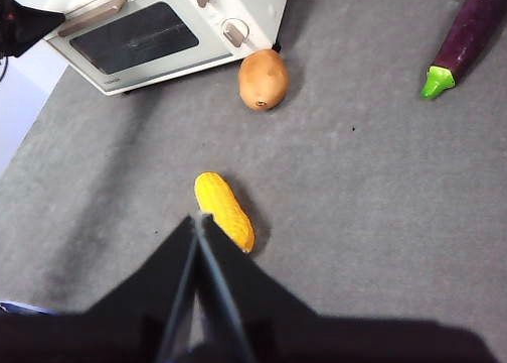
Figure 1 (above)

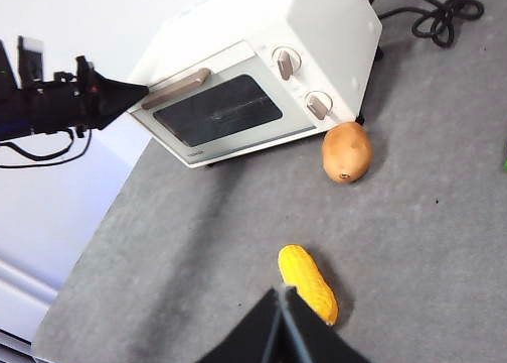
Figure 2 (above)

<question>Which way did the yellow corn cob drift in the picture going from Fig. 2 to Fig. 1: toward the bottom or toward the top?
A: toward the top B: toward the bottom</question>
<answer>A</answer>
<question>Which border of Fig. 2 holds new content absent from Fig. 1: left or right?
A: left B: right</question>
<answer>A</answer>
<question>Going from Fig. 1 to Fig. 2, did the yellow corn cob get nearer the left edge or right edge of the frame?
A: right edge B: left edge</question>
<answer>A</answer>
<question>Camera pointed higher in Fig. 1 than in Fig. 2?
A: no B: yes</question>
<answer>A</answer>
